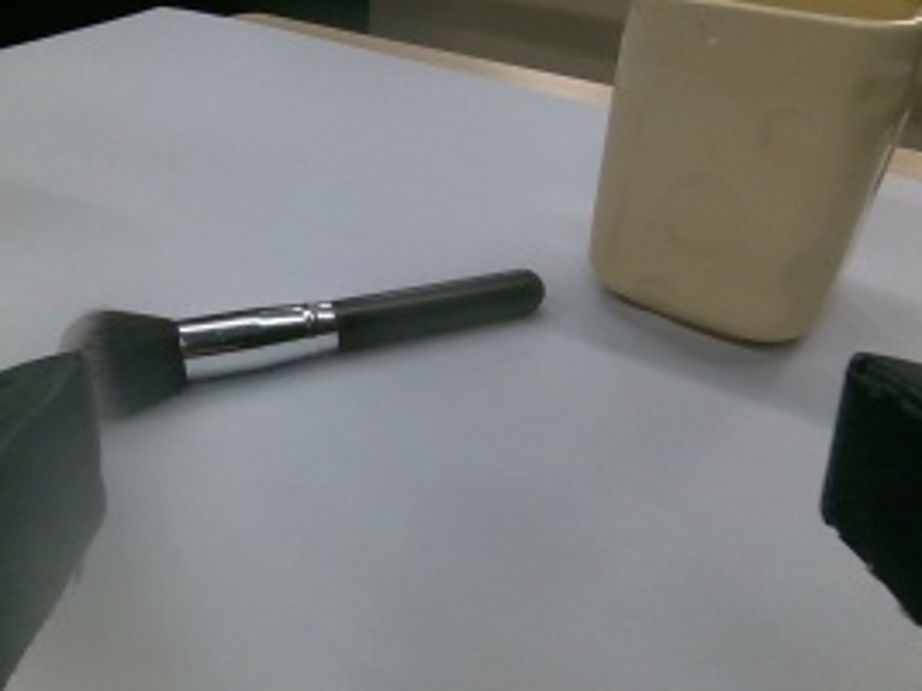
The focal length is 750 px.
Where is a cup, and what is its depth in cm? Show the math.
Pixel: (771, 43)
Opposite edges: (614, 111), (884, 169)
Size in the image = sqrt((884 - 614)^2 + (169 - 111)^2) = 276 px
Physical size ≈ 8.0 cm
Depth = focal length * physical size / size in the image = 750 * 8.0 / 276 = 21.7 cm
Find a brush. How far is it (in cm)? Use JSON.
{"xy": [146, 354], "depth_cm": 22.7}
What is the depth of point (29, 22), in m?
0.958
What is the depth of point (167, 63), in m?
0.529
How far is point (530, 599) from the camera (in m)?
0.179
